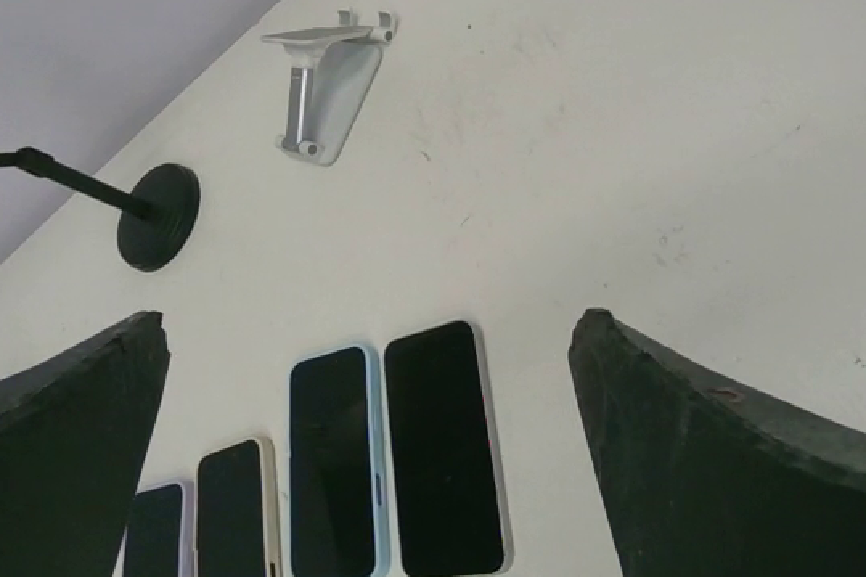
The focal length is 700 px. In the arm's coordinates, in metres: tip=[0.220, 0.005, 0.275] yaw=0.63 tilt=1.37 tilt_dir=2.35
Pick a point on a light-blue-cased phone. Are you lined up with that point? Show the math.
Light-blue-cased phone: pixel (334, 460)
Spot straight below the gripper: (688, 453)
Error right in the picture ≈ -0.215 m
Error up in the picture ≈ 0.014 m
Picture right, in the arm's axes = (cos(yaw), sin(yaw)) = (cos(0.63), sin(0.63)) = (0.808, 0.589)
Picture up, in the arm's axes = (-sin(yaw), cos(yaw)) = (-0.589, 0.808)
Move = error right × picture right + error up × picture up = -0.215 × (0.808, 0.589) + 0.014 × (-0.589, 0.808) = (-0.182, -0.115) m
Goal = tip + move = (0.220, 0.005) + (-0.182, -0.115) = (0.038, -0.110) m
Distance to move = √((-0.182)² + (-0.115)²) = 0.215 m
Lined up (within 0.02 m)? 0.215 ≥ 0.02, so no
